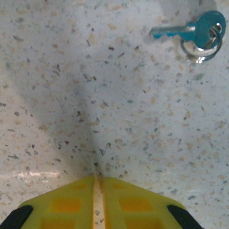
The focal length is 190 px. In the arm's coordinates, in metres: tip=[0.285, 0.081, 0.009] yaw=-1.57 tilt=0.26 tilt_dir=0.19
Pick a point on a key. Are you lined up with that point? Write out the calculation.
Key: pixel (190, 30)
Going straight down, the gripper lands at: (98, 184)
Error right in the picture ≈ 0.038 m
Error up in the picture ≈ 0.071 m
Picture right, in the arm's axes = (cos(yaw), sin(yaw)) = (cos(-1.57), sin(-1.57)) = (0.001, -1.000)
Picture up, in the arm's axes = (-sin(yaw), cos(yaw)) = (1.000, 0.001)
Move = error right × picture right + error up × picture up = 0.038 × (0.001, -1.000) + 0.071 × (1.000, 0.001) = (0.071, -0.038) m
Goal = tip + move = (0.285, 0.081) + (0.071, -0.038) = (0.356, 0.043) m
Length of the move = √(0.071² + (-0.038)²) = 0.081 m
Lined up (within 0.02 m)? 0.081 ≥ 0.02, so no
